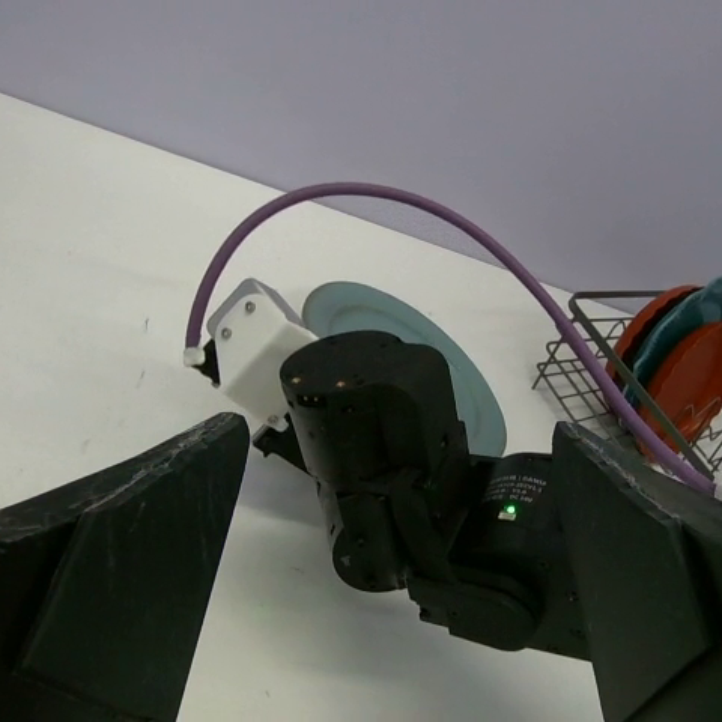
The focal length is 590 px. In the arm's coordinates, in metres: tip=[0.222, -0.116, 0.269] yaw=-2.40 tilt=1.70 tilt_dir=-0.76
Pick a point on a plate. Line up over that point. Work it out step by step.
Plate: at (340, 307)
Going straight down, the gripper lands: below the image
Offset right in the image: about 0.038 m
Offset up in the image: about 0.351 m
Image right, in the arm's axes = (cos(yaw), sin(yaw)) = (cos(-2.40), sin(-2.40)) = (-0.737, -0.675)
Image up, in the arm's axes = (-sin(yaw), cos(yaw)) = (0.675, -0.737)
Move = offset right * image right + offset up * image up = 0.038 * (-0.737, -0.675) + 0.351 * (0.675, -0.737) = (0.209, -0.284) m
Target = tip + move = (0.222, -0.116) + (0.209, -0.284) = (0.431, -0.400) m
Distance to move = sqrt(0.209^2 + (-0.284)^2) = 0.353 m
Lined up before moving (within 0.02 m)? 0.353 >= 0.02, so no
